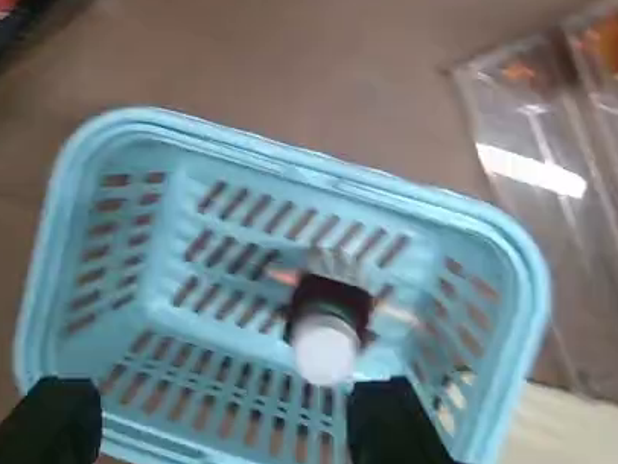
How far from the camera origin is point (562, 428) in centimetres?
56.4

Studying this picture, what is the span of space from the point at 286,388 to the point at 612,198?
331 mm

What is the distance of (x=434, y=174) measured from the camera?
0.538 meters

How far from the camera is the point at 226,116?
0.537 m

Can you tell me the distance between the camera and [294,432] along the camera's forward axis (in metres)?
0.456

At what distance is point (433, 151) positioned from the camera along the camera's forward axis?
0.535 meters

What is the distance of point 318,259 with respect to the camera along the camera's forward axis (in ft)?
1.804

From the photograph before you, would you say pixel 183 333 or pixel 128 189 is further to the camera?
pixel 183 333

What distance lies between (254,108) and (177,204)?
0.115m

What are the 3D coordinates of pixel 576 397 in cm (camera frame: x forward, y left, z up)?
(56.0, -24.1, -15.0)

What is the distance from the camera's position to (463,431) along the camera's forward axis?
1.317 feet

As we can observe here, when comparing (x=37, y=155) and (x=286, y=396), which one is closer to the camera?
(x=286, y=396)

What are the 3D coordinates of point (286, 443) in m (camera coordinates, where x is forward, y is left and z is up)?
(0.440, 0.017, -0.156)

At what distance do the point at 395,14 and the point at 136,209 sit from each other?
0.282 m

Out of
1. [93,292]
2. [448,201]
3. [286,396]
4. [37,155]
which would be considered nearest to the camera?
[448,201]

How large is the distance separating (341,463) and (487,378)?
0.418ft

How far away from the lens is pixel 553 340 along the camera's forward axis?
554mm
